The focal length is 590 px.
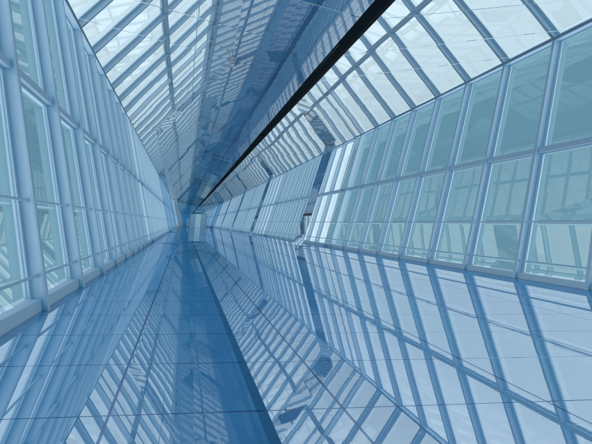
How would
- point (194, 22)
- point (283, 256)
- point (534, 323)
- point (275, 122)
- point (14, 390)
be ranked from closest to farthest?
point (14, 390)
point (534, 323)
point (194, 22)
point (283, 256)
point (275, 122)

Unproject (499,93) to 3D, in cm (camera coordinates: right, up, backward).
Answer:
(467, 280, -1318)

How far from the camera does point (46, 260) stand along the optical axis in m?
17.2

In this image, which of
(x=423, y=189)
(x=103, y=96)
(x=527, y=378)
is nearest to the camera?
(x=527, y=378)

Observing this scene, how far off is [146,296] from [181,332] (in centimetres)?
232

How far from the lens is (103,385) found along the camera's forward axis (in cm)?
335

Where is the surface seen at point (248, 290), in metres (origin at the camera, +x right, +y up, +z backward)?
(-0.58, -0.78, -7.88)

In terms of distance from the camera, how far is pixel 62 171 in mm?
7753

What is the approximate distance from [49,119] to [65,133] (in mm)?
12250

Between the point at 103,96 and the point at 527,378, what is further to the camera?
the point at 103,96

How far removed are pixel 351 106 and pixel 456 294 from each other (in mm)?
9126

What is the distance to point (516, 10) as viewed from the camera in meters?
8.50

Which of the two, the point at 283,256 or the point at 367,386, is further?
the point at 283,256

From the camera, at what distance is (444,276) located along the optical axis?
11.0 meters

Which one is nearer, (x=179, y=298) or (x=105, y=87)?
(x=179, y=298)

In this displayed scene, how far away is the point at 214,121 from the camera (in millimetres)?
18959

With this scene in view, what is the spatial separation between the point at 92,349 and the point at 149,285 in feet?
13.5

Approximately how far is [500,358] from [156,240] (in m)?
21.0

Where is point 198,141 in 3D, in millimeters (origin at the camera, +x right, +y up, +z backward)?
(-4021, 3198, -24578)

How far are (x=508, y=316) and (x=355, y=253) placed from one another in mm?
13295

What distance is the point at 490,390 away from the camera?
3.42 m

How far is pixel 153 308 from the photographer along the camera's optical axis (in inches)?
242

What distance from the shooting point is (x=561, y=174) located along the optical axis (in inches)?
1536
